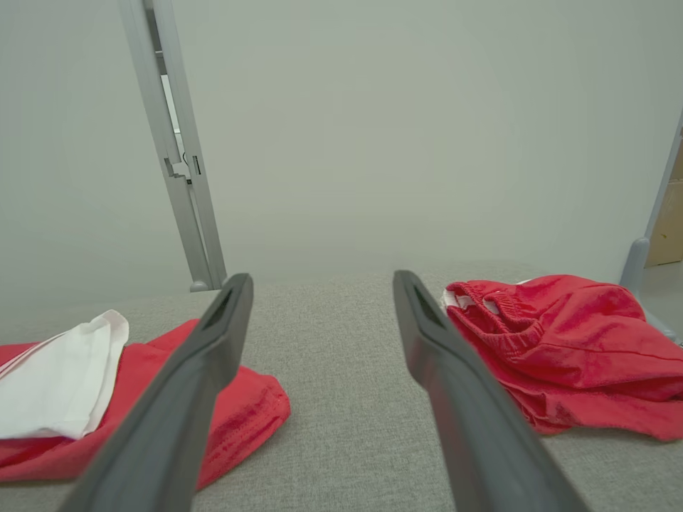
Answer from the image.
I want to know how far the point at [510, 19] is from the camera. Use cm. The camera is 62.5cm from the point at [510, 19].
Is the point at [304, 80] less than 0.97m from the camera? yep
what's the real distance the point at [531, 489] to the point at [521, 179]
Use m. That's roughly 0.797m.
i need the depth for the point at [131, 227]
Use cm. 66.5cm.
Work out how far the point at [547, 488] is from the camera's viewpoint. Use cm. The depth is 5.7cm.
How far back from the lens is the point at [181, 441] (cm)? I'd estimate 6.0cm.
